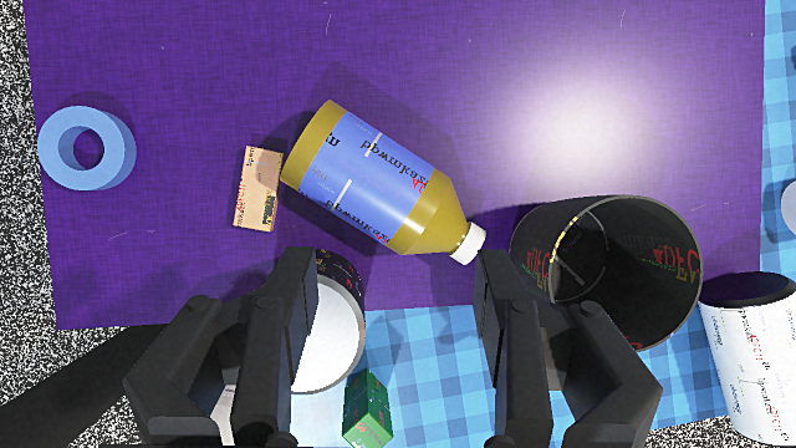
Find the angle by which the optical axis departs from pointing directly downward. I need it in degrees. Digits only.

6

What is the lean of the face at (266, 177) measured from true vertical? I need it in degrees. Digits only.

90

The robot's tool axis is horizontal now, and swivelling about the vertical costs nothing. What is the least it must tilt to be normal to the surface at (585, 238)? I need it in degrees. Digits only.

90

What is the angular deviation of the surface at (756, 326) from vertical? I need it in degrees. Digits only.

58

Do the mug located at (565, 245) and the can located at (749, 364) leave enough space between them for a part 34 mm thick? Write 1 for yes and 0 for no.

1

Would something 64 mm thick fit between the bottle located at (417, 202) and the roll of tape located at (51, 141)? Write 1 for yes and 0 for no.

1

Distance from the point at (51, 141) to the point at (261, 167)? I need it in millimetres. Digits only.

148

